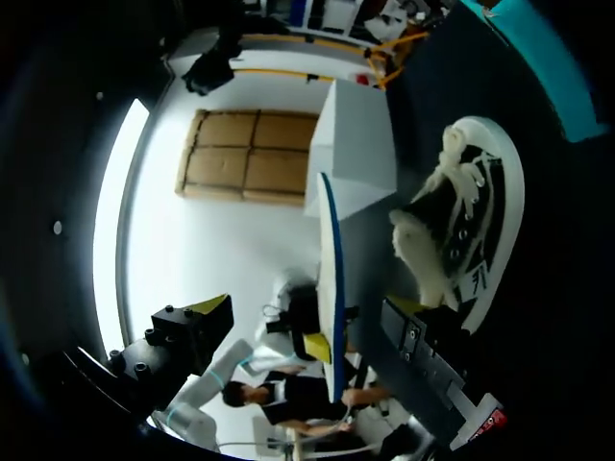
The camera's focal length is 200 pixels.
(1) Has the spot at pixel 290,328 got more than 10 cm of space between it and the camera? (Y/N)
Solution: Y
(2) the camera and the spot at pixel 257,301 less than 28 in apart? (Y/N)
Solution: N
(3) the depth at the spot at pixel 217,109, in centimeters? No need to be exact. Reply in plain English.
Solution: Relative to the camera, the spot at pixel 217,109 sits at a depth of 145 cm.
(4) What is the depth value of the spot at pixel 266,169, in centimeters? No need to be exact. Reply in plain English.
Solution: The distance from the camera to the spot at pixel 266,169 is 146 cm.
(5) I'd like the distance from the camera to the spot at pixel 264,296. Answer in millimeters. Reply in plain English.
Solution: From the viewpoint of this photo, the spot at pixel 264,296 is 1507 mm away.
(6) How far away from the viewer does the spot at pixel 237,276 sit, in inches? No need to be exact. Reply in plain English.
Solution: From where the picture was taken, the spot at pixel 237,276 is about 58 in away.
